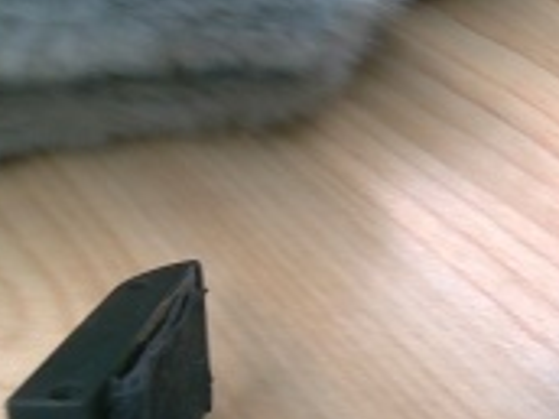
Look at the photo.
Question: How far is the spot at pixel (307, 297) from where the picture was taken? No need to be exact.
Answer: 5 in.

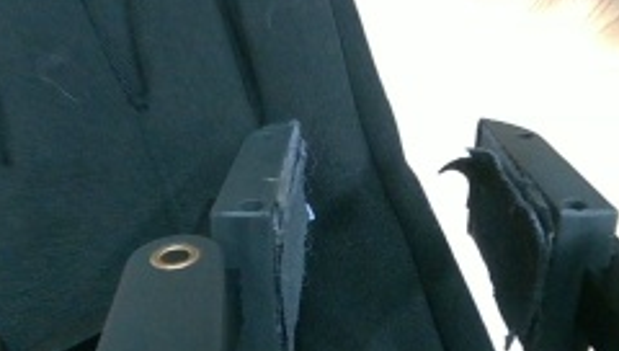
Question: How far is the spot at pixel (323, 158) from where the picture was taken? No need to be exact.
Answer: 5 in.

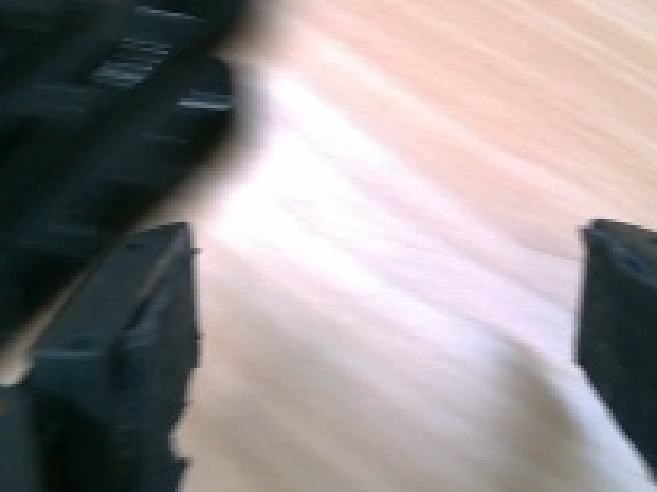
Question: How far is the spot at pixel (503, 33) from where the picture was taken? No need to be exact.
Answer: 6 in.

